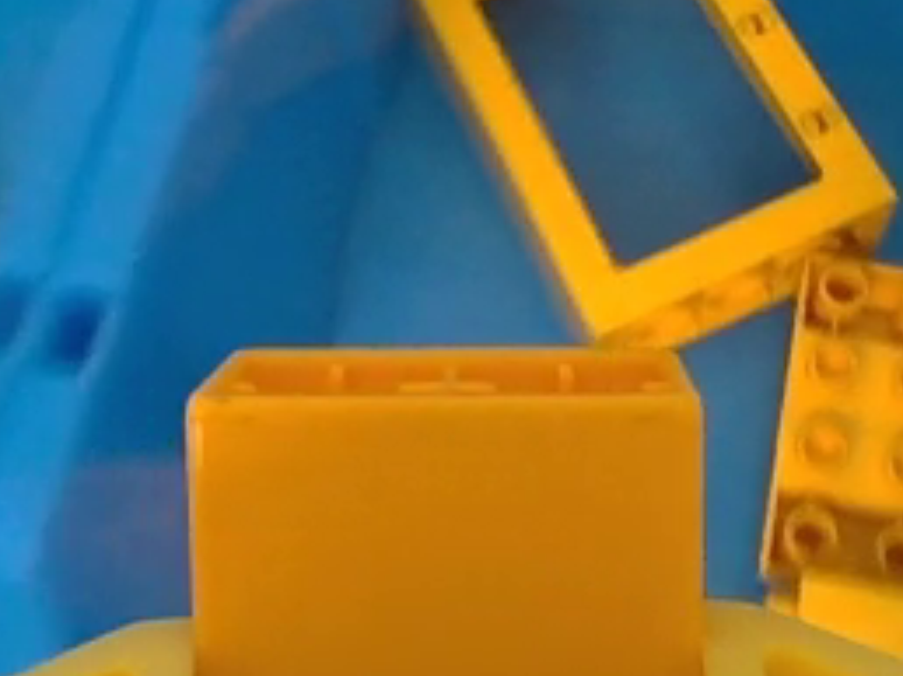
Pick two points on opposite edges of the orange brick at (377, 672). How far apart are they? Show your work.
True size: about 3.0 cm
Opposite edges: (194, 672), (701, 672)
Size in the image = 701 - 194 = 507 px
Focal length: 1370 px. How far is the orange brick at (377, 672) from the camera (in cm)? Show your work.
Distance from the camera = focal length * true size / size in the image = 1370 * 3.0 / 507 = 8.1 cm
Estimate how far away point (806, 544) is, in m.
0.245
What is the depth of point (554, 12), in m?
0.319
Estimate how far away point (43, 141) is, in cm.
19.4
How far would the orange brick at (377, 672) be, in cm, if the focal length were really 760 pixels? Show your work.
Distance from the camera = focal length * true size / size in the image = 760 * 3.0 / 507 = 4.5 cm
